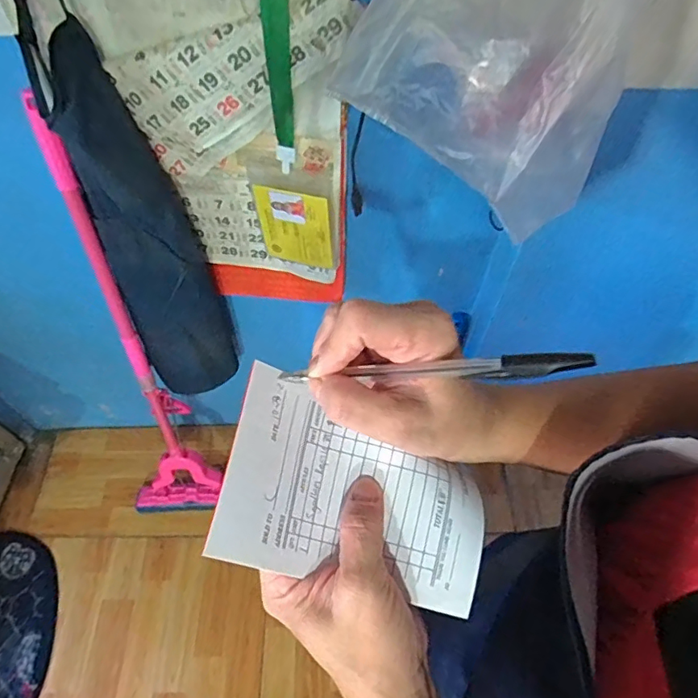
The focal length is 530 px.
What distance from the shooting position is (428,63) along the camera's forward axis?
47.4cm

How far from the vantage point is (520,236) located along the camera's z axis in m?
0.60

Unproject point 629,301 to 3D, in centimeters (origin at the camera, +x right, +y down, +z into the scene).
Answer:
(51.5, -8.8, 96.7)

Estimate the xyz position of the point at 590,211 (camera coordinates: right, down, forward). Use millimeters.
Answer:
(361, -206, 790)

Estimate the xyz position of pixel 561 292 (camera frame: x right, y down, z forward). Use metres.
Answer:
(0.391, -0.105, 0.971)

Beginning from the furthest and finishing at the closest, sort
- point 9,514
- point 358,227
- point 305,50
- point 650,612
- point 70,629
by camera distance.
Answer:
point 9,514 → point 70,629 → point 358,227 → point 305,50 → point 650,612

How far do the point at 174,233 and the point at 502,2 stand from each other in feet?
1.70

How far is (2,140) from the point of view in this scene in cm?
72.1

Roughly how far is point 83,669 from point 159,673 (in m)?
0.18

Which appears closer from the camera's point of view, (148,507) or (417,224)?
(417,224)

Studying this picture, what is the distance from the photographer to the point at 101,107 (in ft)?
1.96

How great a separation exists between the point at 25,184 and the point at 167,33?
366 millimetres

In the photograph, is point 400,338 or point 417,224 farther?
point 417,224

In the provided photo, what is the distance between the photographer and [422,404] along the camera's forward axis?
0.845 feet

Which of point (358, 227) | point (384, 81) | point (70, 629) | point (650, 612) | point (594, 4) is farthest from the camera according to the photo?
point (70, 629)

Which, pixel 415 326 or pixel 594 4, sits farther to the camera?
pixel 594 4

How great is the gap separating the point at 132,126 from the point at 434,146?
37.1cm

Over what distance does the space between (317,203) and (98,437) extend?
1176mm

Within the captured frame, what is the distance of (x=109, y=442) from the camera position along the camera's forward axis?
5.044 ft

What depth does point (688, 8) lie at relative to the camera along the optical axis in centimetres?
50.7

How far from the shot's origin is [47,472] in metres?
1.52

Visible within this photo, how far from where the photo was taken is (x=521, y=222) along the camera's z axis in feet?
1.93

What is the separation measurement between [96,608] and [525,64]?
1.44 meters
